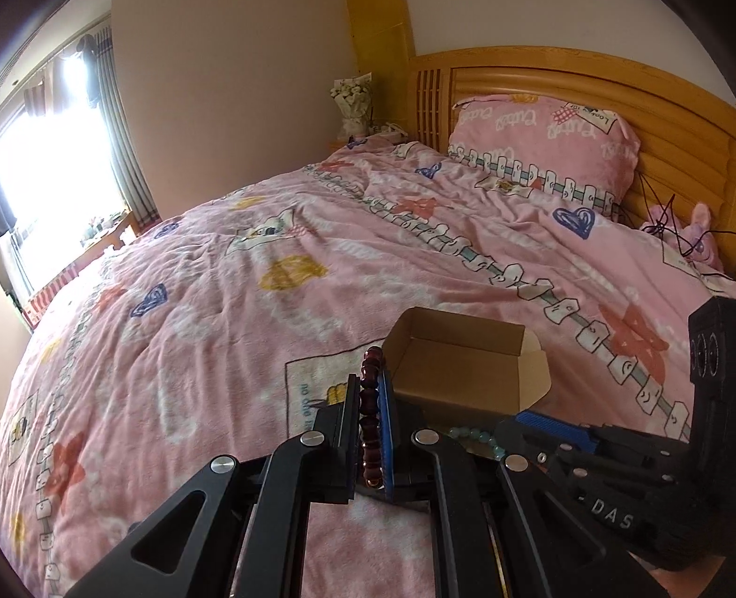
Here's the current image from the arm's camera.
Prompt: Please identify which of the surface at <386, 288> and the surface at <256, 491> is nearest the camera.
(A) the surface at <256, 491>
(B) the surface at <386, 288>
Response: A

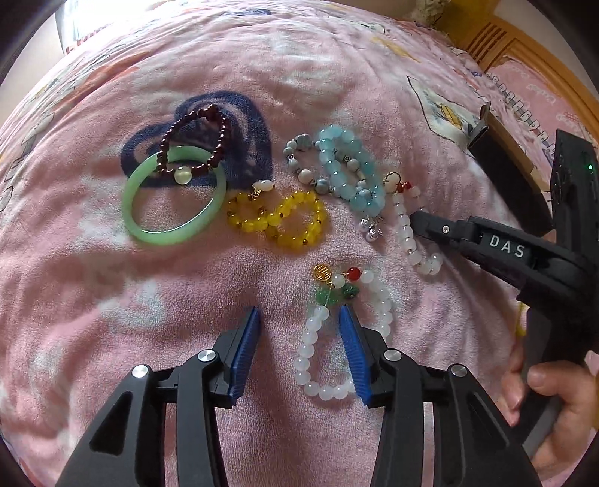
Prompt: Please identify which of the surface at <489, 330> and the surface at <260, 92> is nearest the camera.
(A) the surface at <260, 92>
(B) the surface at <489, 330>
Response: B

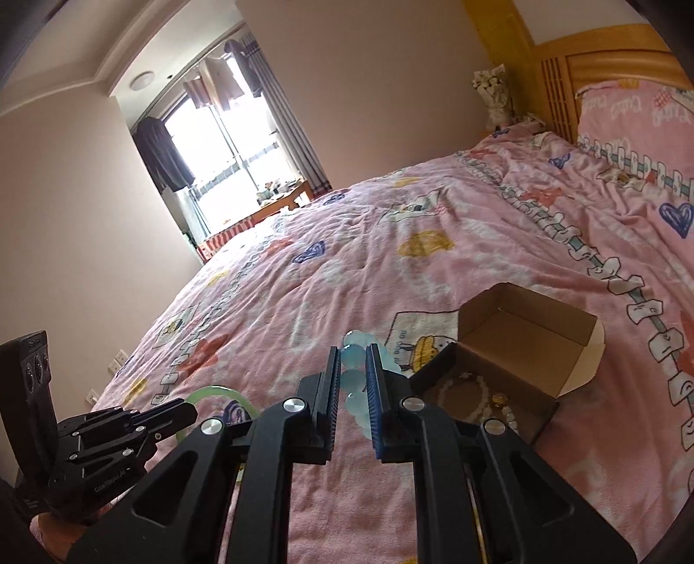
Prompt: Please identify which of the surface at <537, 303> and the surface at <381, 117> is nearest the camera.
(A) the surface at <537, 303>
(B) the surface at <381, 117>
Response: A

